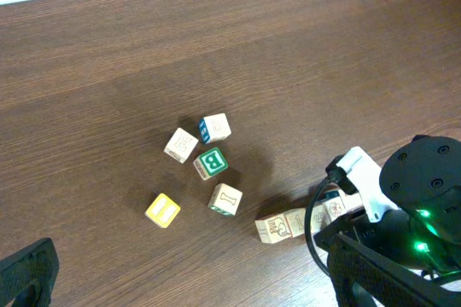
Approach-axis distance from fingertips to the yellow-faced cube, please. 7.4 inches.
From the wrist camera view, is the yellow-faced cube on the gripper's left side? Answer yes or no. Yes.
